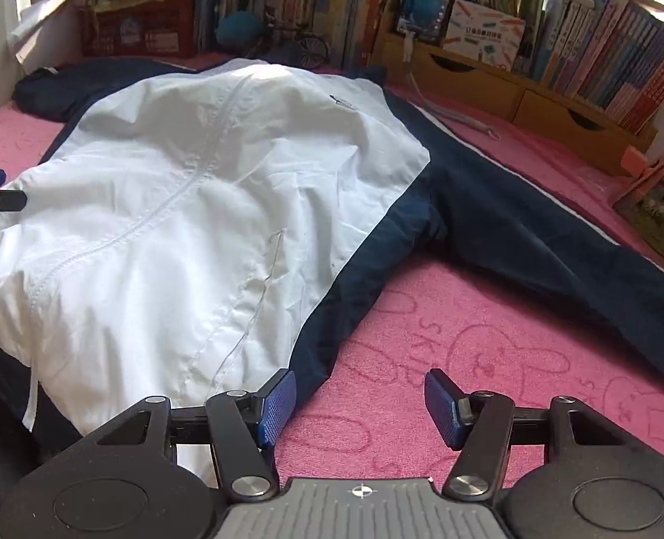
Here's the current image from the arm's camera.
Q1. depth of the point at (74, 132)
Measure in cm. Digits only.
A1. 33.4

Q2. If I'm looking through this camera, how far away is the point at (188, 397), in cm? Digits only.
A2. 17.5

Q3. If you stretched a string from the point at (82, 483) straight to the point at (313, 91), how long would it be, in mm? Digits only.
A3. 327

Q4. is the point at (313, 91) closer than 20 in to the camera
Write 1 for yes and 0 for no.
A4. 1

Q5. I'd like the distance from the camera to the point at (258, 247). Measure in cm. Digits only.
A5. 23.2

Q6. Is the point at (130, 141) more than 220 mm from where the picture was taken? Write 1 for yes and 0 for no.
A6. 1

